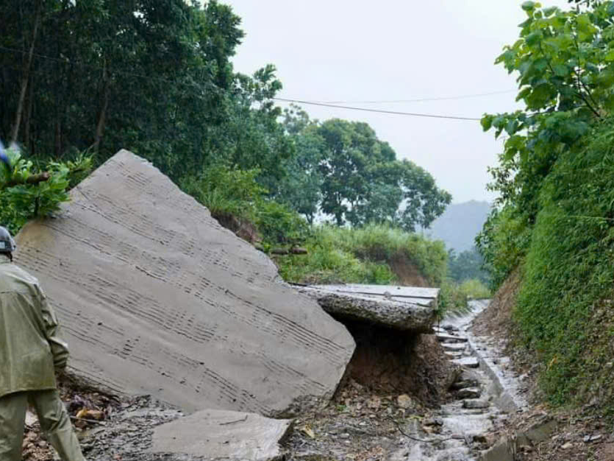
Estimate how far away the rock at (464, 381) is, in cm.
734.8
